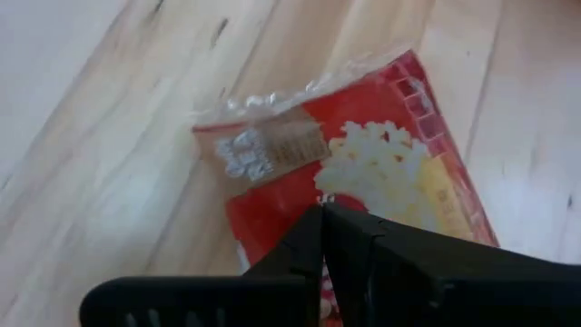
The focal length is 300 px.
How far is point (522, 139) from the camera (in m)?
0.174
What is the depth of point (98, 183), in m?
0.110
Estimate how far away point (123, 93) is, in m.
0.118
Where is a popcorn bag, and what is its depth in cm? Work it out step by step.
Location: (354, 148)
Opposite edges: (230, 224), (455, 147)
Size in the image = √((455 - 230)² + (224 - 147)²) = 238 px
True size ≈ 10.4 cm
Depth = focal length · true size / size in the image = 300 · 10.4 / 238 = 13.1 cm
